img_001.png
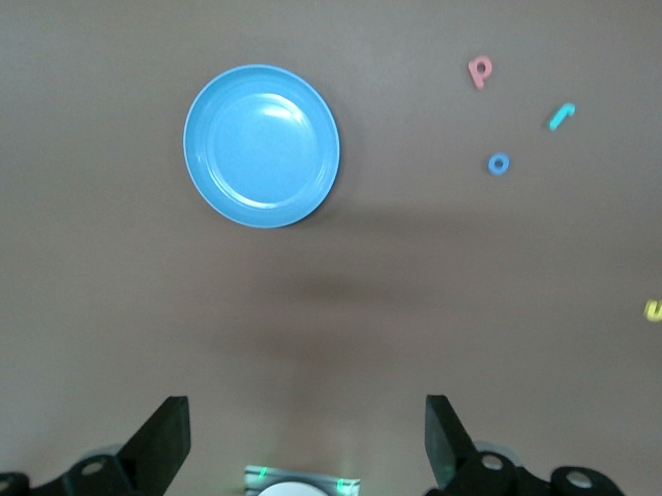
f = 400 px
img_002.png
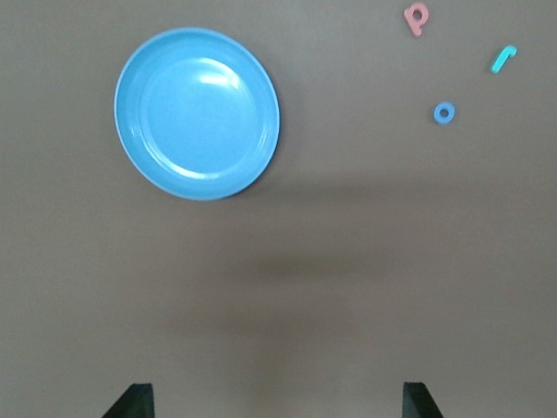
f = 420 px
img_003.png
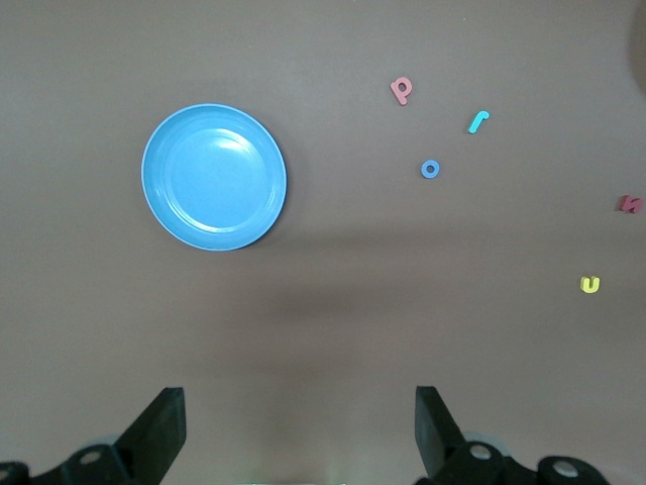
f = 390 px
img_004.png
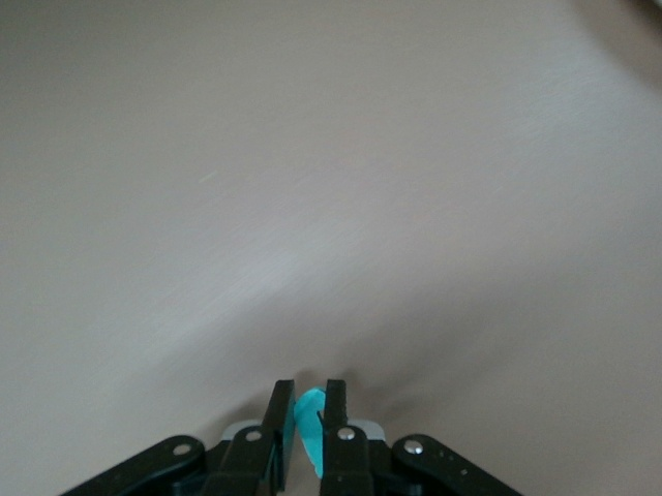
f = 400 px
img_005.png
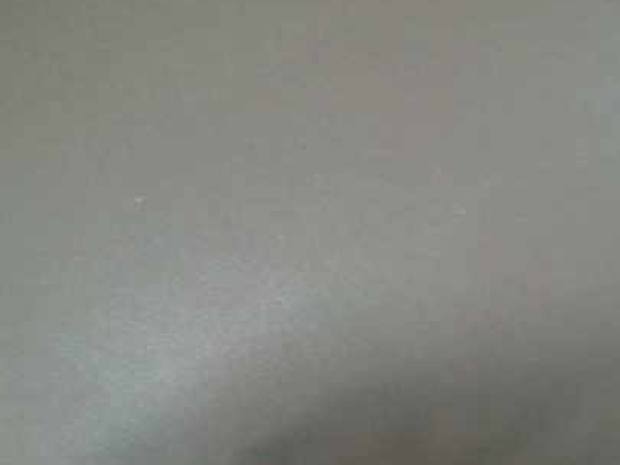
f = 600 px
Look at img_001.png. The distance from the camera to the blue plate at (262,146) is 20 in.
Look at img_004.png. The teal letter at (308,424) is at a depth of 6 in.
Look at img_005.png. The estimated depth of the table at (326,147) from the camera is 7 in.
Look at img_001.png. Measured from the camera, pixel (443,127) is 20 in away.
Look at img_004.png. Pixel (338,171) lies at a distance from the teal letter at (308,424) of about 4 in.
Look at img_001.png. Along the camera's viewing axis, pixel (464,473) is 4 in out.
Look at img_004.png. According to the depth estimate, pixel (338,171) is 8 in from the camera.
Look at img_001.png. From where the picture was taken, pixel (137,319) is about 24 in away.
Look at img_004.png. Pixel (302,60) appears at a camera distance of 8 in.
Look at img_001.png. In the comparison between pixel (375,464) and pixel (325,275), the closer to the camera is pixel (325,275).
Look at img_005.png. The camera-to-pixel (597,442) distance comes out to 6 in.
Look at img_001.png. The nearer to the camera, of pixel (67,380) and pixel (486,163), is pixel (486,163).
